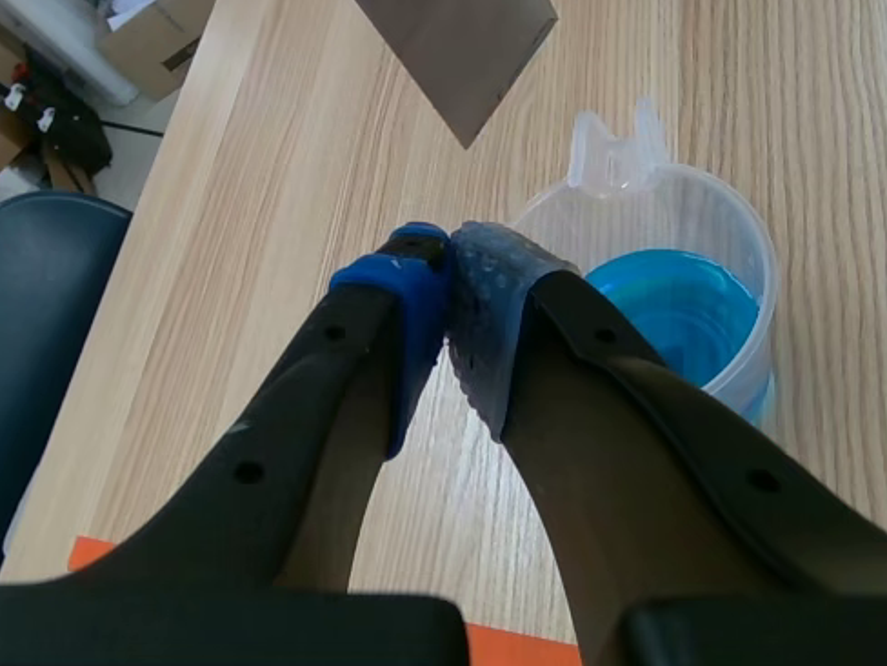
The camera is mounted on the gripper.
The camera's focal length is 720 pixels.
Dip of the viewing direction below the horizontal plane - 54°
